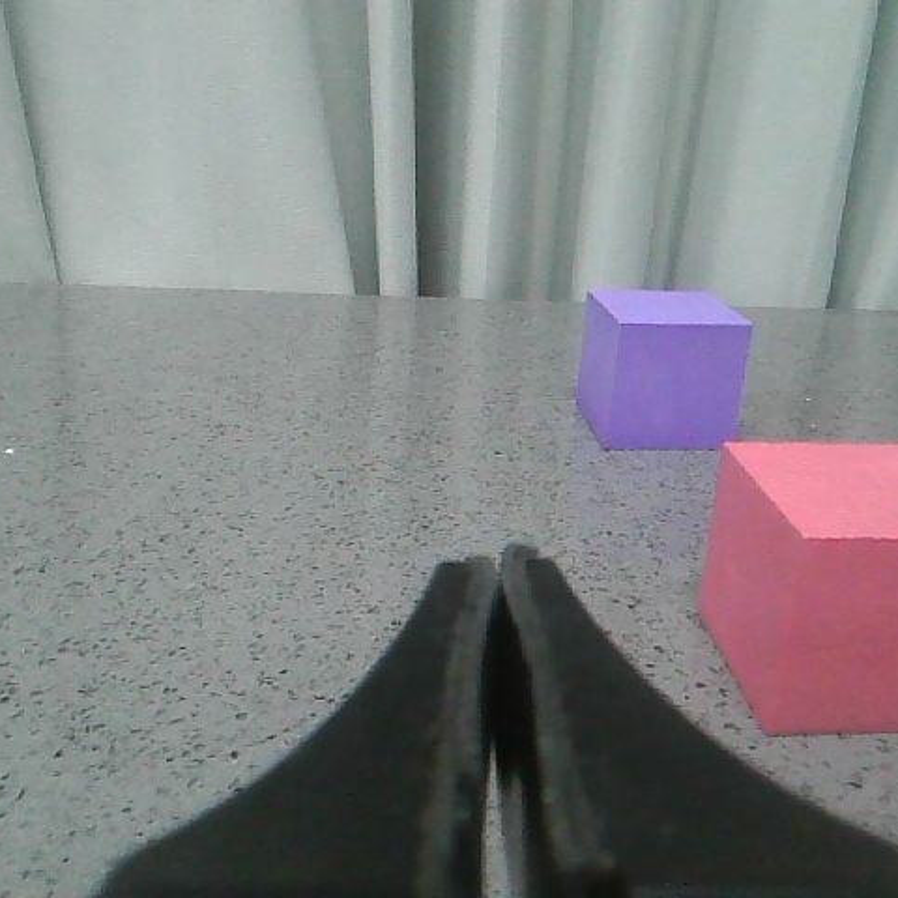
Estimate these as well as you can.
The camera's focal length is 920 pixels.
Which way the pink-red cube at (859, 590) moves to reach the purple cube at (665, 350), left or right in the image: left.
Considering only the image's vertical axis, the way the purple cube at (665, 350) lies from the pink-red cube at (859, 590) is up.
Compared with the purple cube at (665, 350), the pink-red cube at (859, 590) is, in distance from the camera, closer.
